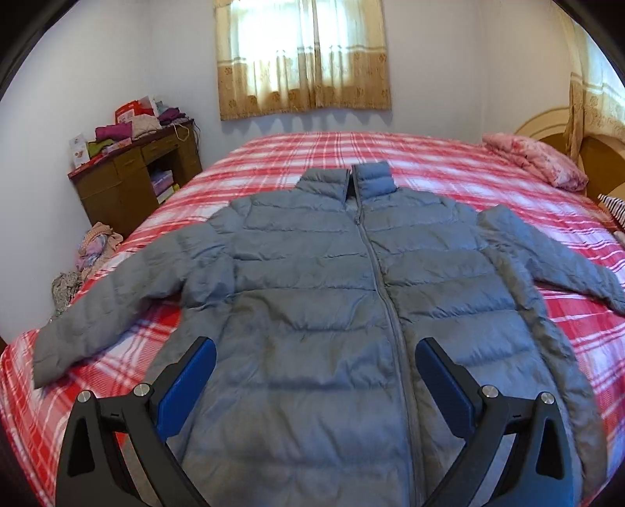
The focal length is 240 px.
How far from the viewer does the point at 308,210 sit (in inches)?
15.96

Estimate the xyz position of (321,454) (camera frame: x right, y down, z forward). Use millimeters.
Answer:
(5, 141, 141)

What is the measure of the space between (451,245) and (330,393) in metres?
0.27

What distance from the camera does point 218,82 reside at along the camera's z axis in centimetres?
156.3

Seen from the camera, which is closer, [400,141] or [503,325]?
[503,325]

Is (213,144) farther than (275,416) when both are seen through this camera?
Yes

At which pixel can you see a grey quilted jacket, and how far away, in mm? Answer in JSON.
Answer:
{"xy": [332, 281], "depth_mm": 276}

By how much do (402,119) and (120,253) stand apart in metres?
2.27

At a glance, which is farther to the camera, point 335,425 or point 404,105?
point 404,105

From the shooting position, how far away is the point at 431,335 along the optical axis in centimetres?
20.9

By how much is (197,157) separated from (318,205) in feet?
7.26

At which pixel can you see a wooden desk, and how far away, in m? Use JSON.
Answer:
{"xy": [137, 176], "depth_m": 1.249}

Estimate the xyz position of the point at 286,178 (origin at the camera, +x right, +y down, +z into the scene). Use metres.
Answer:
(-0.074, -0.233, 0.592)

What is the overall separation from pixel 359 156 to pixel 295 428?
77.4 cm

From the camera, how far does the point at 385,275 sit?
28.3 centimetres

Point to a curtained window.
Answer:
[305, 55]

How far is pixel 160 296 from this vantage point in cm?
25.5

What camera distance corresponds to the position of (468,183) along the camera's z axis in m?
0.55

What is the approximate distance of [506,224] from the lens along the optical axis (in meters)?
0.34

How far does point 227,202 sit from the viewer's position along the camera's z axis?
0.50m
